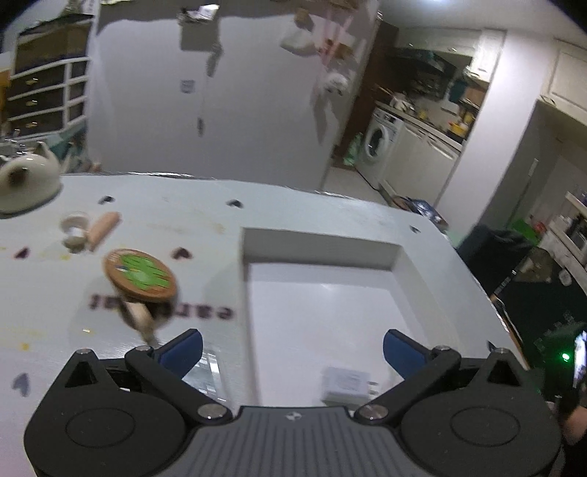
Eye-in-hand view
Input: Between point 134,67 and the tray at 323,250, which is further from where the shot was taken?
Output: That's point 134,67.
Input: What's the range from the camera to point 163,197?
Output: 47 cm from the camera.
Input: Is the camera closer to point 133,281 than to point 242,77?
Output: yes
